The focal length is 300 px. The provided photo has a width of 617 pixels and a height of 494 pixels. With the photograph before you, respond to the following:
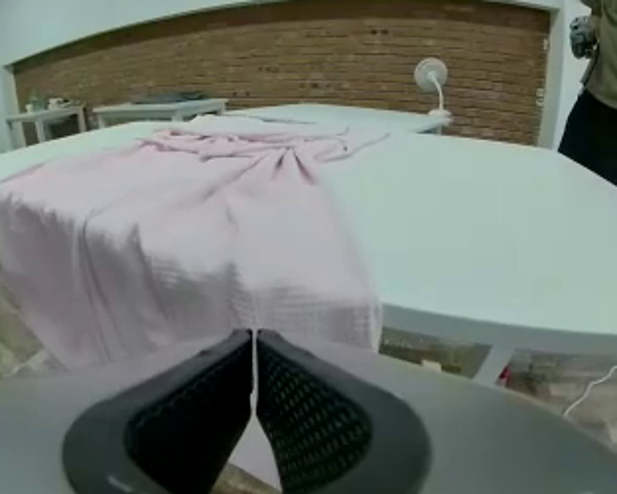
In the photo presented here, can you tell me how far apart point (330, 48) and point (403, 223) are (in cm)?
190.0

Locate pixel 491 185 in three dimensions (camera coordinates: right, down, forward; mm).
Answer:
(222, -66, 336)

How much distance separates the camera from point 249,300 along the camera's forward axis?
0.597ft

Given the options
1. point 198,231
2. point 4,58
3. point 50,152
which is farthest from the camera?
point 4,58

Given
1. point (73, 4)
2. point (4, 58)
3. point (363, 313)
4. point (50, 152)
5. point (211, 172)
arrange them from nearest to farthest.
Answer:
point (363, 313)
point (211, 172)
point (50, 152)
point (73, 4)
point (4, 58)

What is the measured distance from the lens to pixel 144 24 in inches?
69.49

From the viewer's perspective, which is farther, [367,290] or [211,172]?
[211,172]

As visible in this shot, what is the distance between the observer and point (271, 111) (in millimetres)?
1162

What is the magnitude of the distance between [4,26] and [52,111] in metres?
1.804

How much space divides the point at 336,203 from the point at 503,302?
0.153 metres

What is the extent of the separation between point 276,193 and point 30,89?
4.290 metres

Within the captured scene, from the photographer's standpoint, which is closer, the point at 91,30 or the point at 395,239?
the point at 395,239

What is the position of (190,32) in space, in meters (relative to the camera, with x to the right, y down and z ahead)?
(-0.857, -1.611, 1.757)

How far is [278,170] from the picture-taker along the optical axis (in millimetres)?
320

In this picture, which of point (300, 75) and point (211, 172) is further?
point (300, 75)

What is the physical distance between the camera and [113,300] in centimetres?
23.0

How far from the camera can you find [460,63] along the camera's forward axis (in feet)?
5.132

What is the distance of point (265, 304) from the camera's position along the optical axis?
0.593 feet

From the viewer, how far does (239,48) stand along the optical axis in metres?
1.769

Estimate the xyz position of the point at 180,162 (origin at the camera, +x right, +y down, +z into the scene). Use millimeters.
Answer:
(-169, -110, 360)

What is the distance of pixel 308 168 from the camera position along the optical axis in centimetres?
31.9

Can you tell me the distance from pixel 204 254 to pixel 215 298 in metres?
0.030

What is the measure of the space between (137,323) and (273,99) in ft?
6.646
